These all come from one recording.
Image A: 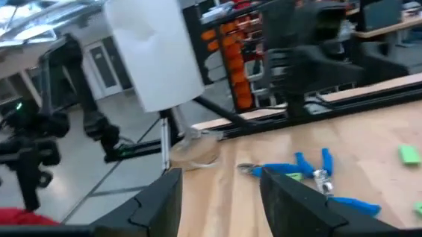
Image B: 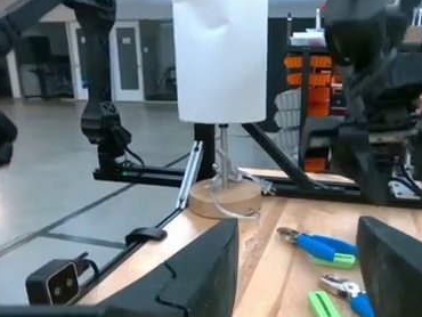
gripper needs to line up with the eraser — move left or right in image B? right
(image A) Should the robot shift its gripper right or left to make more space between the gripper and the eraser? left
